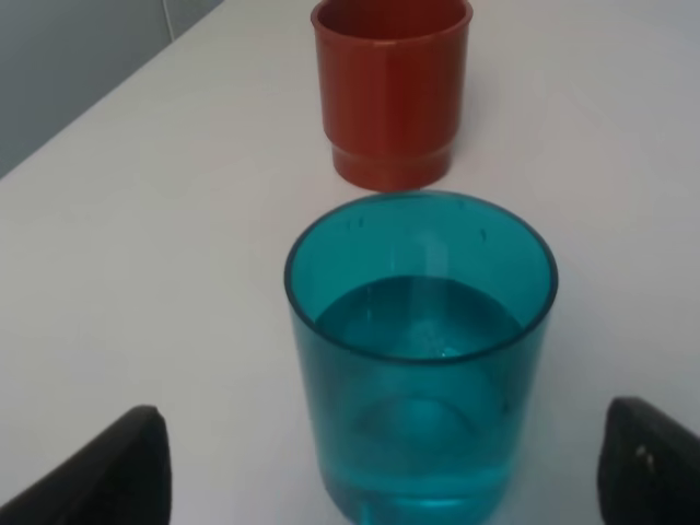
the spot at pixel (28, 198) camera depth	35.4 centimetres.
the spot at pixel (82, 341) z distance from camera	26.8 centimetres.
sensor-to-spot at pixel (186, 123) distance	41.2 centimetres.
depth of the spot at pixel (654, 186)	34.0 centimetres.
distance from the spot at pixel (455, 67) to the spot at pixel (280, 142)	11.9 centimetres.
